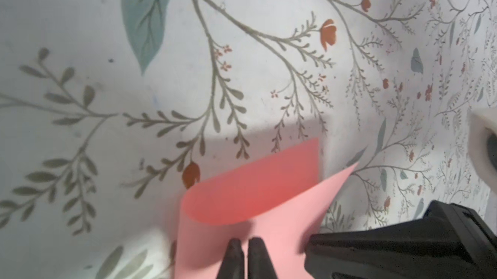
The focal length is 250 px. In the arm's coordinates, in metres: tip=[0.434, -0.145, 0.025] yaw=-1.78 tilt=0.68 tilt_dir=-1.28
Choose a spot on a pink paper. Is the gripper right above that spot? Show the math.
Pink paper: pixel (236, 205)
Going straight down, the gripper lands at: (216, 224)
Error right in the image: about 0.012 m
Error up in the image: about 0.003 m
Image right, in the arm's axes = (cos(yaw), sin(yaw)) = (cos(-1.78), sin(-1.78)) = (-0.208, -0.978)
Image up, in the arm's axes = (-sin(yaw), cos(yaw)) = (0.978, -0.208)
Move = error right * image right + error up * image up = 0.012 * (-0.208, -0.978) + 0.003 * (0.978, -0.208) = (0.000, -0.012) m
New position = tip + move = (0.434, -0.145) + (0.000, -0.012) = (0.434, -0.157) m
Distance to move = sqrt(0.000^2 + (-0.012)^2) = 0.012 m
Lined up (within 0.02 m)? 0.012 < 0.02, so yes
